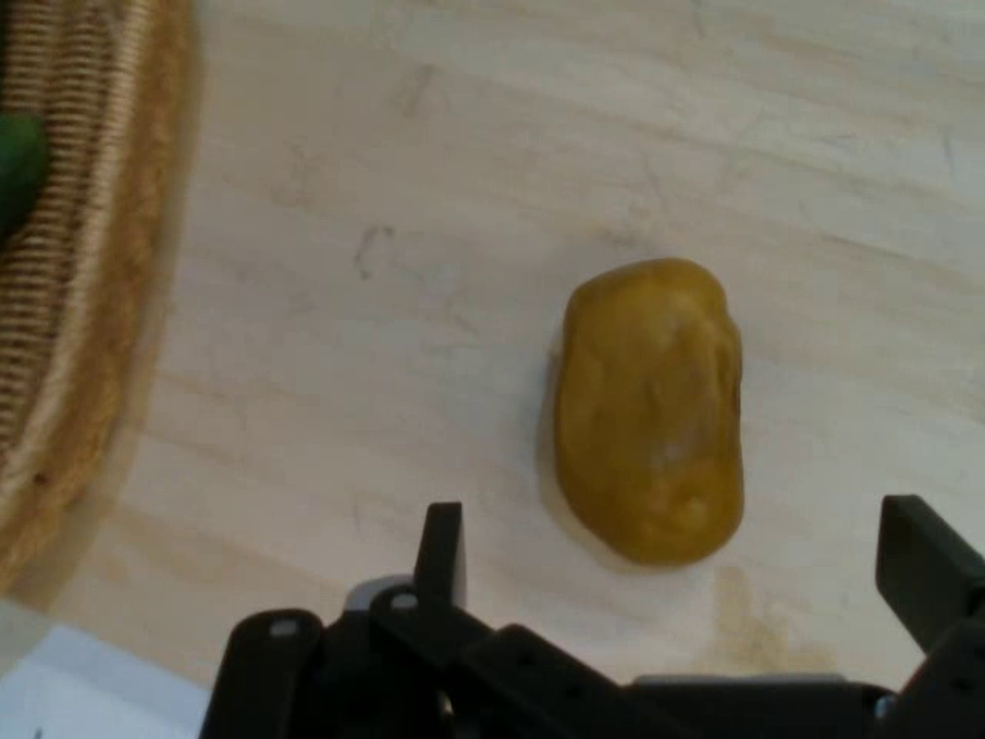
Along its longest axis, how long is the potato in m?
0.093 m
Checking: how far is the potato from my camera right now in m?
0.270 m
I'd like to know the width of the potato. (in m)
0.055 m
